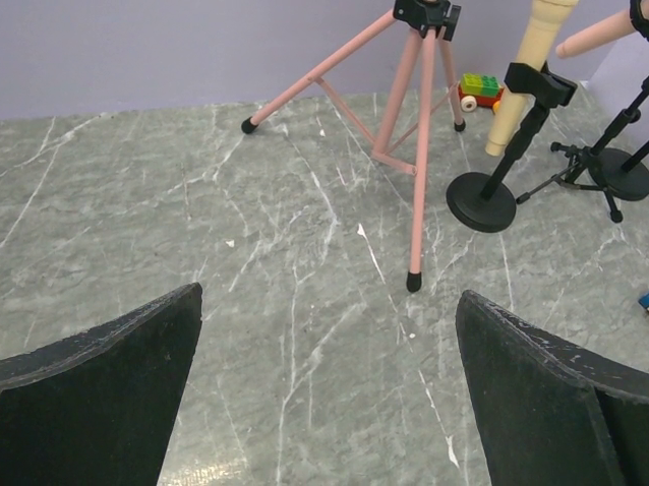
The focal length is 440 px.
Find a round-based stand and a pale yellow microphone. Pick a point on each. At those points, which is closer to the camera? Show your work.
Round-based stand: pixel (485, 216), depth ≈ 65.2 cm
Pale yellow microphone: pixel (539, 28), depth ≈ 49.3 cm
Compare the depths: 49.3 < 65.2
Closer to the camera: pale yellow microphone
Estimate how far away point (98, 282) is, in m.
0.511
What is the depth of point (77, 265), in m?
0.518
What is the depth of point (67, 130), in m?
0.625
